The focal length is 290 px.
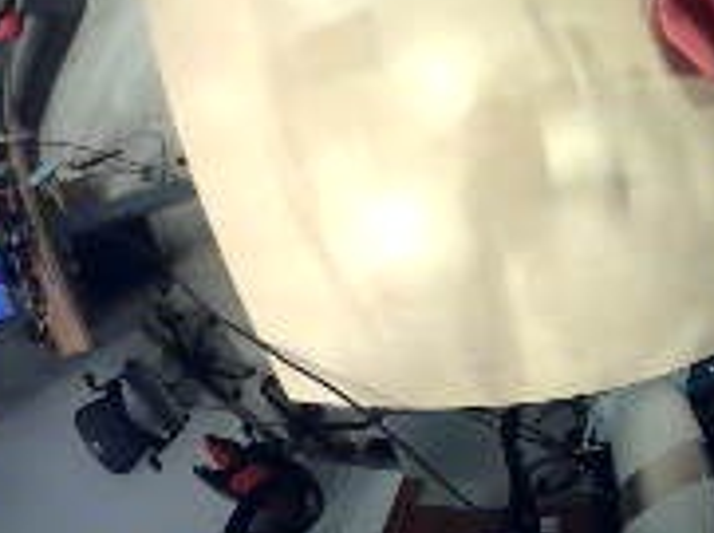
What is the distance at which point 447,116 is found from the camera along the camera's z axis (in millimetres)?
191

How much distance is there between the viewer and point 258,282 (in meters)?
0.32

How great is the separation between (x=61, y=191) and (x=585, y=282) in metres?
2.71

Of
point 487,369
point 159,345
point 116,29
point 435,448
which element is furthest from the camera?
point 159,345

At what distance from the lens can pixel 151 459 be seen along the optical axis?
1152mm

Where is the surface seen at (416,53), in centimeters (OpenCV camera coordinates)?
(4.6, -15.2, 17.9)

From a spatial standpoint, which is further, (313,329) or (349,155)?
(313,329)

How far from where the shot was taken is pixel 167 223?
148.9 cm

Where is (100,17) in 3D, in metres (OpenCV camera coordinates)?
(-1.849, -1.799, 1.175)

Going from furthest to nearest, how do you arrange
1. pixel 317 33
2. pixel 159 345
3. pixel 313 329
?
pixel 159 345
pixel 313 329
pixel 317 33

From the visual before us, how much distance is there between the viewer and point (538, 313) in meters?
0.22

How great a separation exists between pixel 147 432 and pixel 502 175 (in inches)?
79.09

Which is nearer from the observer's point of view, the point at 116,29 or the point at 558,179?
the point at 558,179

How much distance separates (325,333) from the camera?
31.3cm

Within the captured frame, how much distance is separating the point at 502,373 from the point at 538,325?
5.9 centimetres

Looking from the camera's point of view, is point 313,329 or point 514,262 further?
point 313,329

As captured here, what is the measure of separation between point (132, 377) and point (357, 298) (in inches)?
68.11

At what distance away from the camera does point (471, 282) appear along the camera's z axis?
0.764ft

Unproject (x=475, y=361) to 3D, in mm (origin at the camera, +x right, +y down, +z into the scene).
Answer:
(109, 88, 259)

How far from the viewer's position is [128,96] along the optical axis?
1.31 metres

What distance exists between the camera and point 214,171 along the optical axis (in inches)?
11.29

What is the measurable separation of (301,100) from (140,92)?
5.962ft

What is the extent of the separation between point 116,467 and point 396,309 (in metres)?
1.85
